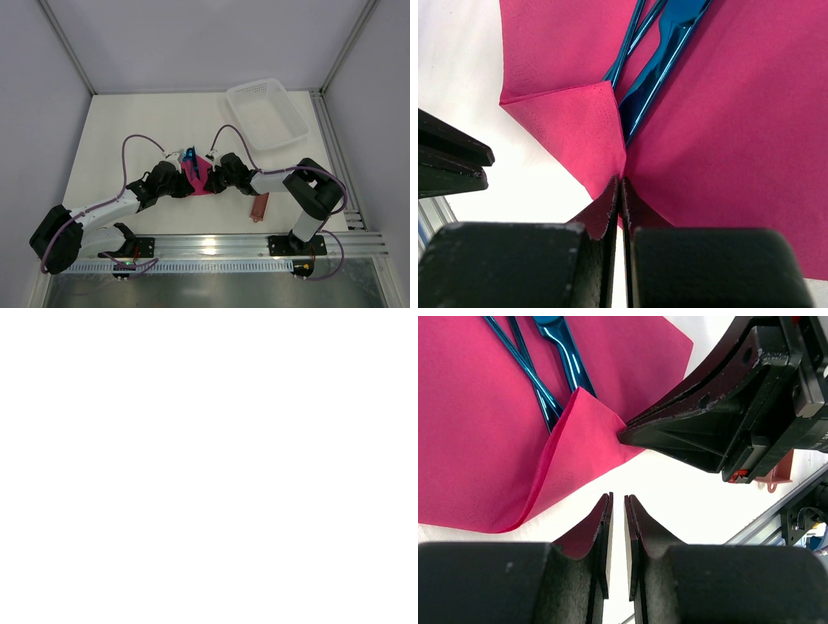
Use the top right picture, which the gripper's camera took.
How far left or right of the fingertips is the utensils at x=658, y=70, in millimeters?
20 mm to the right

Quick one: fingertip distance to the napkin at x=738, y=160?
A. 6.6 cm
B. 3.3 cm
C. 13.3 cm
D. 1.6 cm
A

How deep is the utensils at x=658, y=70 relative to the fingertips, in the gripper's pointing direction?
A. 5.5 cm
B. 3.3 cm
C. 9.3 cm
B

